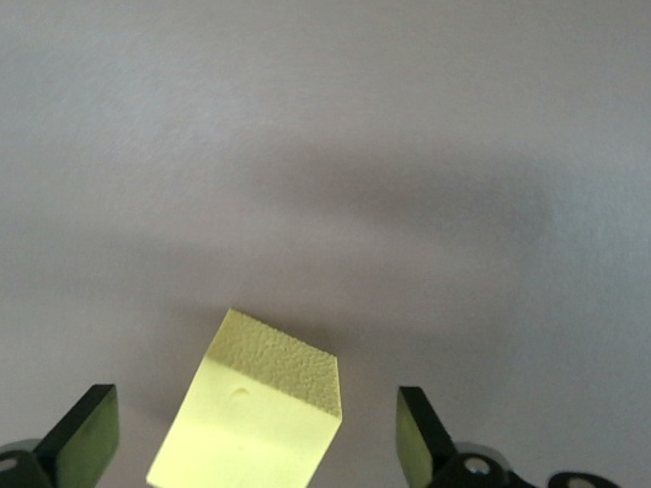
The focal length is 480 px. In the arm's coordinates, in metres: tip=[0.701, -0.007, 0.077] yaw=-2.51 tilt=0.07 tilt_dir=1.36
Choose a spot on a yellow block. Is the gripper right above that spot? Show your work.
Yellow block: at (260, 416)
Spot straight below the gripper: (263, 383)
Error right in the image: about -0.002 m
Error up in the image: about -0.012 m
Image right, in the arm's axes = (cos(yaw), sin(yaw)) = (cos(-2.51), sin(-2.51)) = (-0.807, -0.590)
Image up, in the arm's axes = (-sin(yaw), cos(yaw)) = (0.590, -0.807)
Move = error right * image right + error up * image up = -0.002 * (-0.807, -0.590) + (-0.012) * (0.590, -0.807) = (-0.005, 0.011) m
Goal = tip + move = (0.701, -0.007) + (-0.005, 0.011) = (0.696, 0.004) m
Length of the move = sqrt((-0.005)^2 + 0.011^2) = 0.012 m
Lined up (within 0.02 m)? 0.012 < 0.02, so yes
